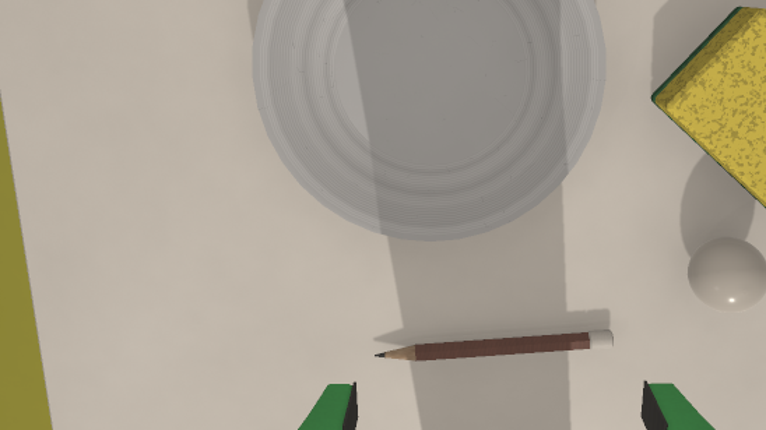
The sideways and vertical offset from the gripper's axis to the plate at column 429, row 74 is 2.3 centimeters to the left and 5.0 centimeters up.
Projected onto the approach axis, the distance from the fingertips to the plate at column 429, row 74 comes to 19.6 centimeters.
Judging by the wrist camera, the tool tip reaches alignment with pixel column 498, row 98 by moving up.
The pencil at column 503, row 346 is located 21.8 centimeters from the end effector's fingertips.
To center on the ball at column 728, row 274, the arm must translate right.
